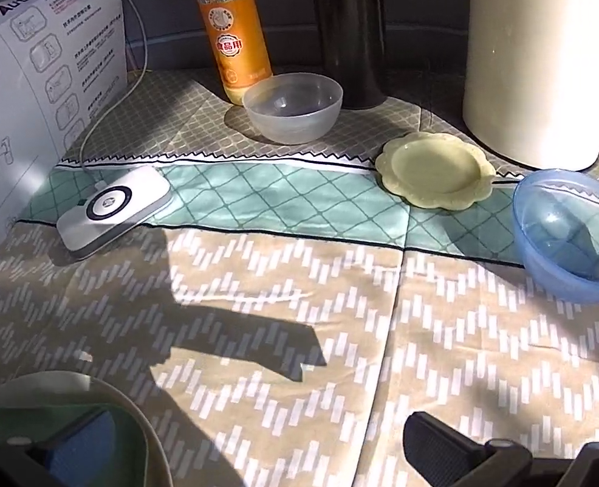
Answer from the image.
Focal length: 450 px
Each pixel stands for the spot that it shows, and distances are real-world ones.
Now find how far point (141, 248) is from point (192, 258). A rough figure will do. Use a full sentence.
Point (141, 248) lies at a distance from point (192, 258) of about 5 cm.
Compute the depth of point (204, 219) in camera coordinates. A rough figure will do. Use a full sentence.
Looking through the camera, point (204, 219) is about 35 cm away.
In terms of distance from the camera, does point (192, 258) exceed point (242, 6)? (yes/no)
no
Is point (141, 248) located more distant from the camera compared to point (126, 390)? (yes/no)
yes
